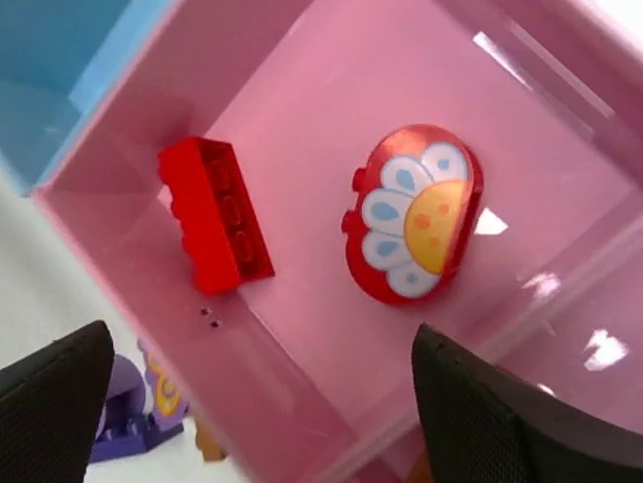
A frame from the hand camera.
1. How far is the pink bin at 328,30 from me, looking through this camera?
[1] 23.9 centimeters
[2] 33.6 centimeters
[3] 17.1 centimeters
[1]
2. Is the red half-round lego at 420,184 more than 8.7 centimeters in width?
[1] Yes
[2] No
[2]
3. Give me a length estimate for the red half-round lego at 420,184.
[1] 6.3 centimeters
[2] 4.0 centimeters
[1]
